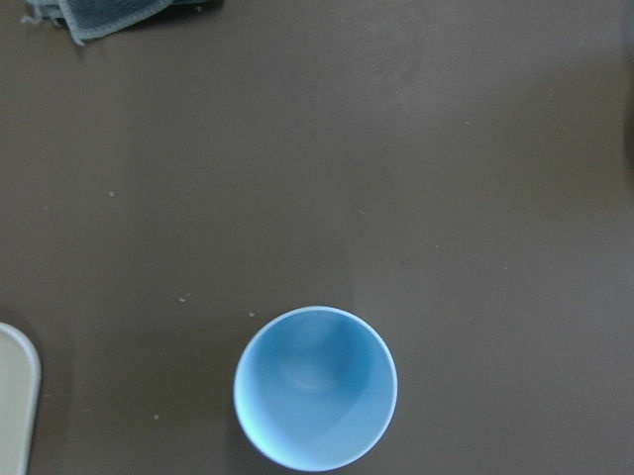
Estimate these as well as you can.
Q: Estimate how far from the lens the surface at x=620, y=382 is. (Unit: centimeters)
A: 29.8 cm.
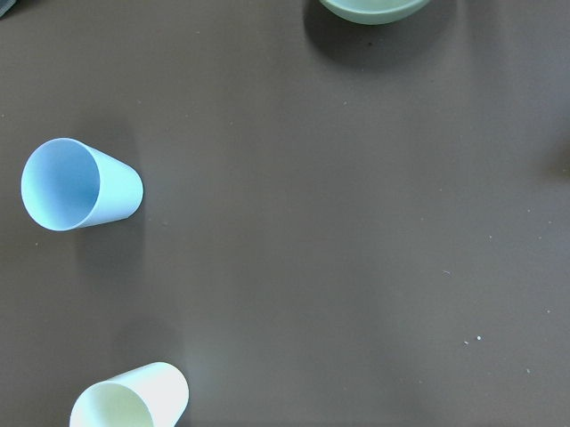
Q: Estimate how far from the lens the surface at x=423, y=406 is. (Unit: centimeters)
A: 35.5 cm.
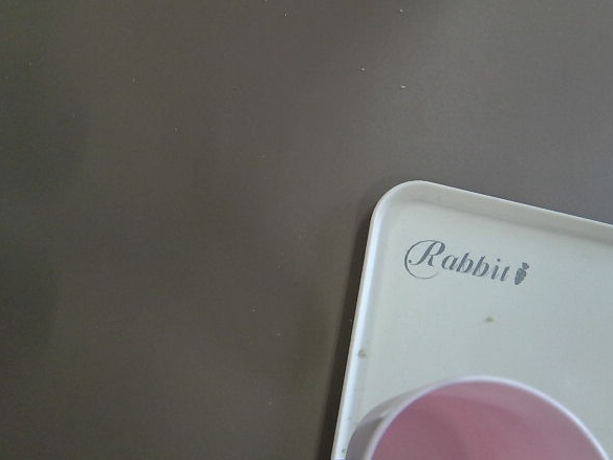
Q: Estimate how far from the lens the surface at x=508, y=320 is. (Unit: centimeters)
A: 32.2 cm.
